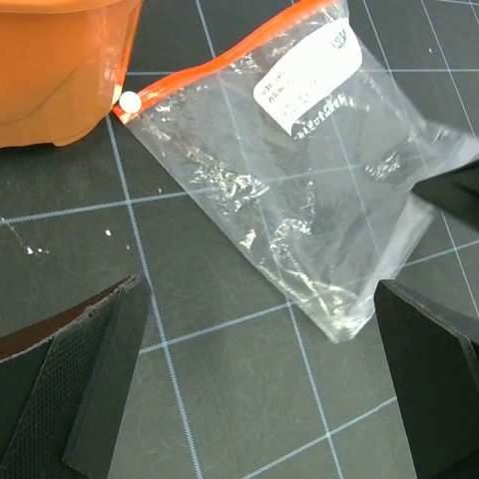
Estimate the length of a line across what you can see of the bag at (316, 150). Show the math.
True span ≈ 25.9 cm
Edge pixels: (222, 54), (412, 249)
Apparent span = sqrt((412 - 222)^2 + (249 - 54)^2) = 272 px
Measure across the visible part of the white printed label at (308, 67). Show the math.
True span ≈ 5.4 cm
Edge pixels: (291, 49), (332, 91)
Apparent span = sqrt((332 - 291)^2 + (91 - 49)^2) = 59 px
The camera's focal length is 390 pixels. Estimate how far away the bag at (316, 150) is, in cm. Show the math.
Depth = focal length * true span / apparent span = 390 * 25.9 / 272 = 37.1 cm
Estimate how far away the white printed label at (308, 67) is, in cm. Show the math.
Depth = focal length * true span / apparent span = 390 * 5.4 / 59 = 35.7 cm
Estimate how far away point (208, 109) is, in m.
0.339
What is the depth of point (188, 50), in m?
0.345
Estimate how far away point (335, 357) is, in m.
0.330
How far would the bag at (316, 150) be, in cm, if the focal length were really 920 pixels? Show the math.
Depth = focal length * true span / apparent span = 920 * 25.9 / 272 = 87.6 cm
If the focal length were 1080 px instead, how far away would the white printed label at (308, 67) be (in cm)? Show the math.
Depth = focal length * true span / apparent span = 1080 * 5.4 / 59 = 98.8 cm
